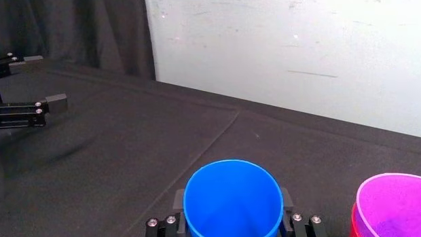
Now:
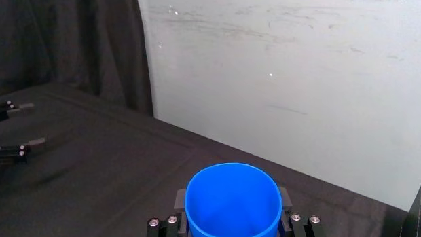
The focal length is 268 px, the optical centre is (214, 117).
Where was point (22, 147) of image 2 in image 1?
[38, 104]
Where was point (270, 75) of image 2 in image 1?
[295, 36]
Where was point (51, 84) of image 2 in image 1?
[43, 61]
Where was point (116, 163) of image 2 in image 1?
[148, 131]
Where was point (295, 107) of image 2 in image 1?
[324, 70]
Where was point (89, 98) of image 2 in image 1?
[92, 71]
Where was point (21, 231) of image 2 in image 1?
[48, 215]
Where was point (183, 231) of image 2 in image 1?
on the gripper
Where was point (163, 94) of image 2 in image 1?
[168, 70]
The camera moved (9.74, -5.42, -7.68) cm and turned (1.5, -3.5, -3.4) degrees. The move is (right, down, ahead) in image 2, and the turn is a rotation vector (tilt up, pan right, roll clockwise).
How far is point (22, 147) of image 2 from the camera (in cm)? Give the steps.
Match in image 1: (38, 104)
Lens distortion: small
Without the rotation = (38, 104) rotated by (-1.5, 3.5, 3.4) degrees = (62, 102)
Disparity in y = 102 - 147 = -45 px
Pixels from centre = 102 - 117 = -15 px
Depth = (focal length * move down - pixels from centre * move ahead) / disparity = (268 * (-5.42) - (-15) * (-7.68)) / (-45) = (-1452.56 - 115.2) / (-45) = -1567.76 / (-45) = 34.8 cm
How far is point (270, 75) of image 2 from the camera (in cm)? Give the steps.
Match in image 1: (295, 36)
Lens distortion: small
Without the rotation = (295, 36) rotated by (-1.5, 3.5, 3.4) degrees = (317, 47)
Disparity in x = 317 - 270 = 47 px
Pixels from centre = 317 - 214 = 103 px
Depth = (focal length * move right - pixels from centre * move ahead) / disparity = (268 * 9.74 - 103 * (-7.68)) / 47 = (2610.32 - (-791.04)) / 47 = 3401.36 / 47 = 72.4 cm
